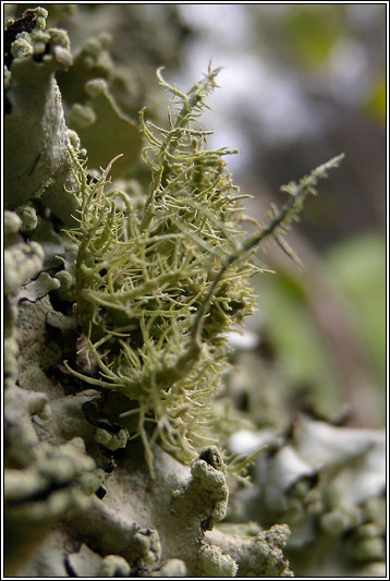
<question>Tell me how far into the scene the shrubby lichen tuft sits, measured from the camera.
A. 1.5 inches
B. 3.7 inches
C. 2.4 inches
D. 1.0 inches</question>
<answer>C</answer>
<question>what length is the shrubby lichen tuft
A. 1.2 inches
B. 2.2 inches</question>
<answer>A</answer>
